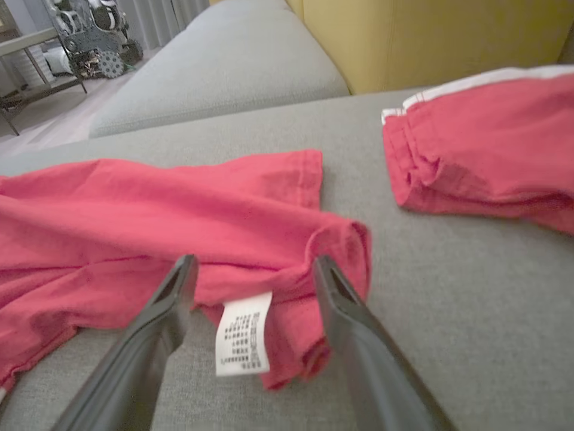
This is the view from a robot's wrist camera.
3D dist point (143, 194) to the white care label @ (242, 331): 5.2 inches
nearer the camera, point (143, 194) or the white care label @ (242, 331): The white care label @ (242, 331)
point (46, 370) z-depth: 5.7 inches
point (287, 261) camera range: 5.4 inches
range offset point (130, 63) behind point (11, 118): 24.8 inches
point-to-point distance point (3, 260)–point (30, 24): 163.0 inches
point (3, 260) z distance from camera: 6.6 inches
